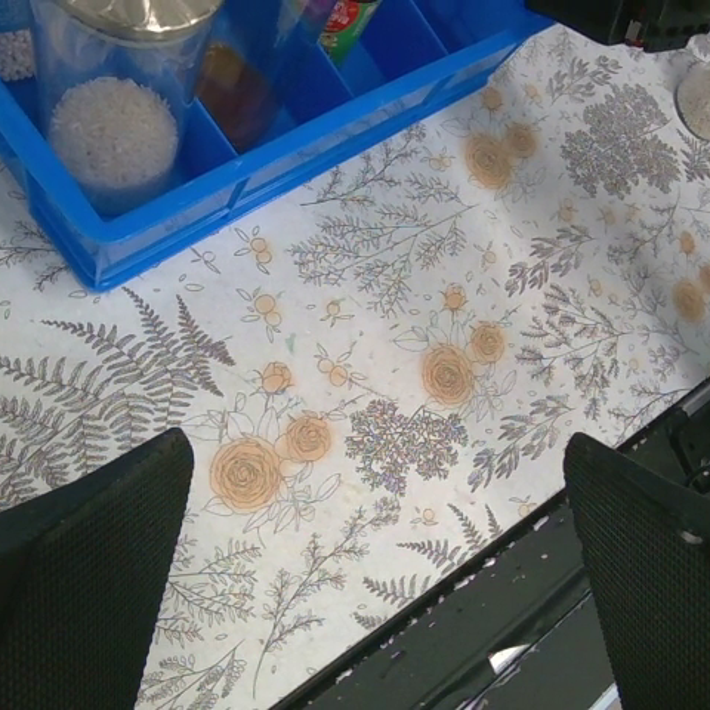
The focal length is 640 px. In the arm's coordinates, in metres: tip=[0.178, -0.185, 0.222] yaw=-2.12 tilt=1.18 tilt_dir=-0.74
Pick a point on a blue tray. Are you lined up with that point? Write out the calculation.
Blue tray: pixel (383, 95)
Going straight down, the gripper lands at: (209, 492)
Error right in the image ≈ 0.057 m
Error up in the image ≈ 0.200 m
Image right, in the arm's axes = (cos(yaw), sin(yaw)) = (cos(-2.12), sin(-2.12)) = (-0.522, -0.853)
Image up, in the arm's axes = (-sin(yaw), cos(yaw)) = (0.853, -0.522)
Move = error right · image right + error up · image up = 0.057 · (-0.522, -0.853) + 0.200 · (0.853, -0.522) = (0.141, -0.153) m
Goal = tip + move = (0.178, -0.185) + (0.141, -0.153) = (0.319, -0.338) m
Length of the move = √(0.141² + (-0.153)²) = 0.208 m
Lined up (within 0.02 m)? 0.208 ≥ 0.02, so no
